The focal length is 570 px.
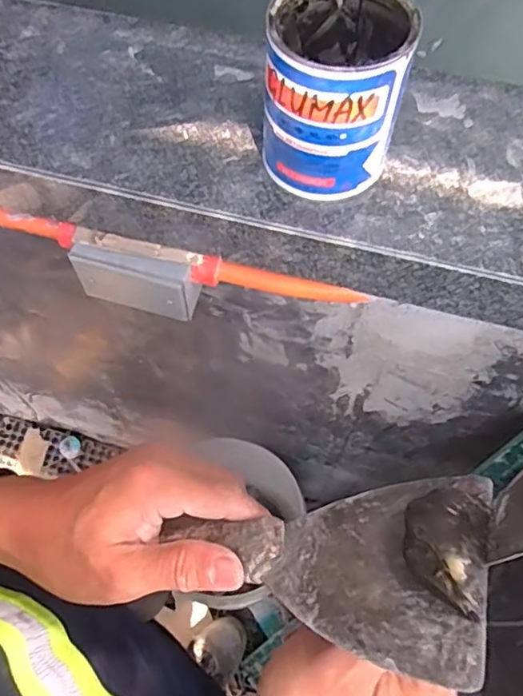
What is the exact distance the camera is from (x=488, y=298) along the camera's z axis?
0.464 meters

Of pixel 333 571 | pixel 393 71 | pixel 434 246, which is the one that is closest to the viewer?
pixel 333 571

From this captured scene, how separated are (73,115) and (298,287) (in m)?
0.259

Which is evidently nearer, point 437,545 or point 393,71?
point 437,545

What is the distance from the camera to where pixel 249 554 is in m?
0.261

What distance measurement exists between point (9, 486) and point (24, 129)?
345 mm

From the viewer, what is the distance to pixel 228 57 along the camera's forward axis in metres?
0.543

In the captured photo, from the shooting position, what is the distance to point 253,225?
46.2cm

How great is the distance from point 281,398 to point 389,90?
55.1 cm

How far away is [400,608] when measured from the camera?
0.222 m

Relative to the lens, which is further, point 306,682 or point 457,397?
point 457,397

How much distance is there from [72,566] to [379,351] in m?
0.446

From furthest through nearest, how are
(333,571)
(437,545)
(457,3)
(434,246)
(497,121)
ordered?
1. (457,3)
2. (497,121)
3. (434,246)
4. (333,571)
5. (437,545)

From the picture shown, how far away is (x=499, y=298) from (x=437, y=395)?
256 millimetres

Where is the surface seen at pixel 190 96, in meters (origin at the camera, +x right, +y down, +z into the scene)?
(-0.066, -0.231, 0.521)

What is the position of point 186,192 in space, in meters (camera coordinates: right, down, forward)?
(-0.063, -0.129, 0.470)

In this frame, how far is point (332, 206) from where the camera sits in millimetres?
465

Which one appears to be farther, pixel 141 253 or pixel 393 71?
pixel 141 253

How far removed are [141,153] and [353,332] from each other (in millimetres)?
281

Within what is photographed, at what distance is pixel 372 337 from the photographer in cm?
61.3

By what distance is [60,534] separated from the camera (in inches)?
10.39

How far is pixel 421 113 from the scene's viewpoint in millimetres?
512

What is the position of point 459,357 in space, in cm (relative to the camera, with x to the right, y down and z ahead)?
(20.3, 1.0, 60.0)
